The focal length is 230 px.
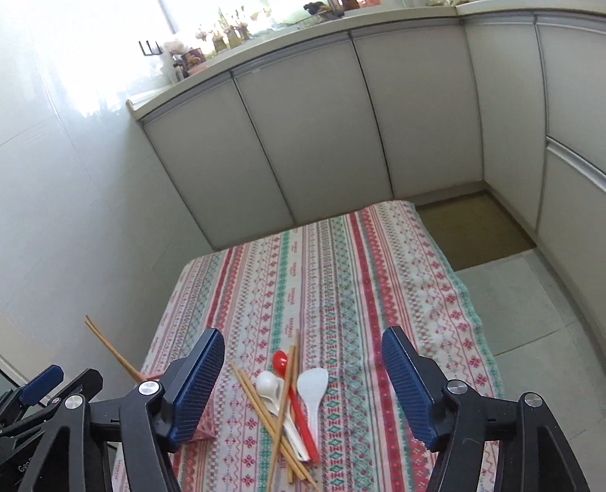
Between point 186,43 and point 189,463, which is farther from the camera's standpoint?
point 186,43

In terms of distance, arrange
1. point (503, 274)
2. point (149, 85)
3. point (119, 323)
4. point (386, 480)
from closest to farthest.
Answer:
point (386, 480) → point (119, 323) → point (503, 274) → point (149, 85)

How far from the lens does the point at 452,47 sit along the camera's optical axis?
65.6 cm

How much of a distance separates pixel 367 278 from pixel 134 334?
25.91 inches

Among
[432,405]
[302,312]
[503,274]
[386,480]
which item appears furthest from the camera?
[503,274]

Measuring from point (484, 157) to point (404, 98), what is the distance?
0.454 meters

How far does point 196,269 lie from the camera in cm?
67.1

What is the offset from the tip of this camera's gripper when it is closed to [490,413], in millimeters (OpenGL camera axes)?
(55, -11, 73)

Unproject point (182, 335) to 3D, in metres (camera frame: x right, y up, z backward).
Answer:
(-0.255, -0.169, -0.509)

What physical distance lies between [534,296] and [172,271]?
4.087ft

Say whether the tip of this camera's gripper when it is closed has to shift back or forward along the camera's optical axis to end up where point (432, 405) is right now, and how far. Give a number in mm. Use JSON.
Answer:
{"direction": "back", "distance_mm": 65}

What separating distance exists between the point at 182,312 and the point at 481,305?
839mm

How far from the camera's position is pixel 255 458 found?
0.290m

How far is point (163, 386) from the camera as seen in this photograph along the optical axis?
0.235 ft

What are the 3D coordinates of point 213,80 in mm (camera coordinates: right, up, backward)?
(-311, 591, -742)

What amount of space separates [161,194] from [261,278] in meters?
0.616

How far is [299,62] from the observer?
72.6cm

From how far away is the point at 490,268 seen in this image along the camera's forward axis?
78.2 cm

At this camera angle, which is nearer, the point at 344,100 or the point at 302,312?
the point at 302,312

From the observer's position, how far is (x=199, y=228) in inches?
43.83

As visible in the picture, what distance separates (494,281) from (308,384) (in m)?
0.740

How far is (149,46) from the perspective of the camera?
2.722ft

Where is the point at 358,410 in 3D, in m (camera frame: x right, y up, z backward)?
(0.072, -0.207, -0.314)

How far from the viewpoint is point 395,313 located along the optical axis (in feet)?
1.355

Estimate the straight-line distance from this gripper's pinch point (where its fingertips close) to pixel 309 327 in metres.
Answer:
0.328

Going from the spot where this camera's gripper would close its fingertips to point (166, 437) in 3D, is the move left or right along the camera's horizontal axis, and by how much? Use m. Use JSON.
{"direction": "left", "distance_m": 0.040}

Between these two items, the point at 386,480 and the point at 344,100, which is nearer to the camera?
the point at 386,480
